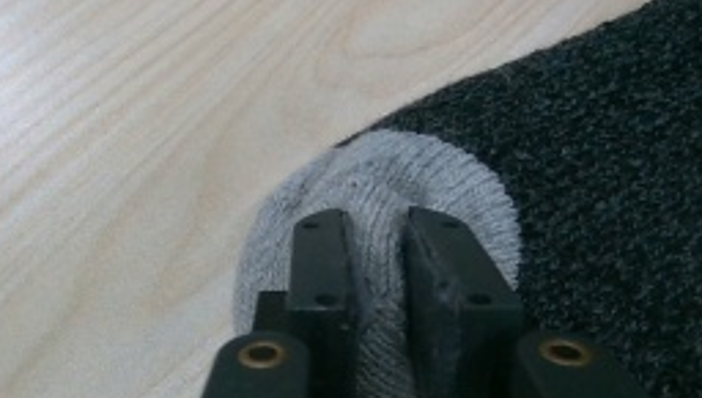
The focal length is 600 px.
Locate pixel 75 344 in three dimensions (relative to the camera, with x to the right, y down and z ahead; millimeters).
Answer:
(-63, 33, 132)

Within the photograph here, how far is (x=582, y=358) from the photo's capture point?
0.227ft

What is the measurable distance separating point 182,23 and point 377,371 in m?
0.13

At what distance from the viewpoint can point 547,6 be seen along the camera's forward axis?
0.17 metres

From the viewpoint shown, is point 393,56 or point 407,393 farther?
point 393,56

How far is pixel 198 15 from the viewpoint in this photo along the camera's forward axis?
17.8 cm

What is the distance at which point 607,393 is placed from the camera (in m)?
0.06

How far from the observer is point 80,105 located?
164 millimetres

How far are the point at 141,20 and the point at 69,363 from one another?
0.10 metres

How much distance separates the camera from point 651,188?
0.397 feet

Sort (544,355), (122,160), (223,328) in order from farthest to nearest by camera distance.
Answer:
1. (122,160)
2. (223,328)
3. (544,355)

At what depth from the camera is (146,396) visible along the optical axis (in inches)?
4.96

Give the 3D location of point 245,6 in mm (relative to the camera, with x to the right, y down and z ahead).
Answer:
(-32, -58, 179)

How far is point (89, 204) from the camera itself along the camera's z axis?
0.15 meters

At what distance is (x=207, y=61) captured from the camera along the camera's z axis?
16.9 cm

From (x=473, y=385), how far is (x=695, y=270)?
0.06 m

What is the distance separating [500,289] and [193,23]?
0.14 meters

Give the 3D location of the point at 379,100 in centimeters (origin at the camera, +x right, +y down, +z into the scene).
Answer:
(0.8, -2.6, 16.1)

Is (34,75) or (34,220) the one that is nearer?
(34,220)

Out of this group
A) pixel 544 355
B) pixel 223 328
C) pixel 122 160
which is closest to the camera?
pixel 544 355

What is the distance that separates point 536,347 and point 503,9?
129 mm

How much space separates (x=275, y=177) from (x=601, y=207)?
76 mm

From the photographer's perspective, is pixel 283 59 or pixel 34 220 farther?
pixel 283 59
